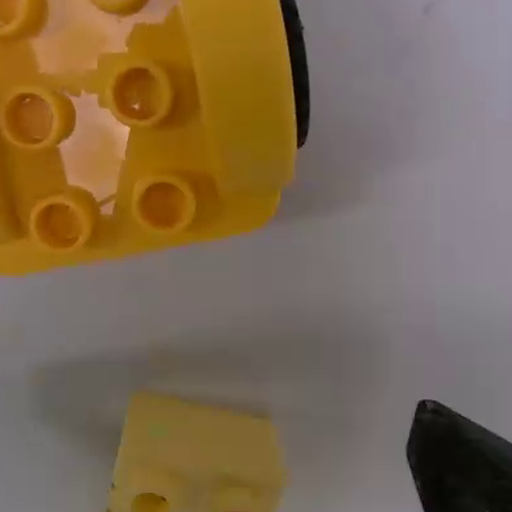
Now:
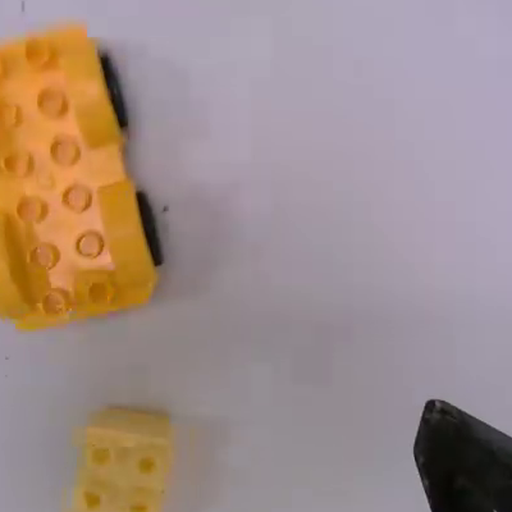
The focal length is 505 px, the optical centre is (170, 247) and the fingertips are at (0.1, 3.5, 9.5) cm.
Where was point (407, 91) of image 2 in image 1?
out of view
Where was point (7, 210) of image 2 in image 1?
out of view
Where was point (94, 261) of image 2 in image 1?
[153, 132]
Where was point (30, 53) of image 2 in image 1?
out of view
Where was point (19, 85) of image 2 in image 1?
out of view
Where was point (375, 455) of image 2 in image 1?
out of view
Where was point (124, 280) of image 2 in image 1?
[225, 181]
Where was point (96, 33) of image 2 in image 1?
out of view
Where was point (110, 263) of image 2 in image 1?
[192, 137]
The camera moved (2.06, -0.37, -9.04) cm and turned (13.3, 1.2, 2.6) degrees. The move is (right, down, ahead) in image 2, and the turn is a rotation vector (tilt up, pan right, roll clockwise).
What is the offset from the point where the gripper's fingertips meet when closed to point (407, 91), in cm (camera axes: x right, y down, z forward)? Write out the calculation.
Same point in image 1: out of view, so can't triangulate
Estimated depth ≈ 17.6 cm
Right of the camera ≈ 8.4 cm
Down from the camera ≈ -5.5 cm
From the fingertips = (right, down, depth) - fingertips = (8.4, -5.5, 17.6) - (0.1, 3.5, 9.5) = (8.3, -9.0, 8.1) cm
Between the fingers? no
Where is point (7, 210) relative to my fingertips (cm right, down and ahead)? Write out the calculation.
Same point in image 1: out of view, so can't triangulate
Estimated depth ≈ 16.3 cm
Right of the camera = (x - centre x) · depth / focal length = (7 - 170) · 16.3 / 505 = -5.3 cm
Down from the camera = (y - centre y) · depth / focal length = (210 - 247) · 16.3 / 505 = -1.2 cm
From the fingertips = (right, down, depth) - fingertips = (-5.3, -1.2, 16.3) - (0.1, 3.5, 9.5) = (-5.4, -4.7, 6.8) cm
Between the fingers? no
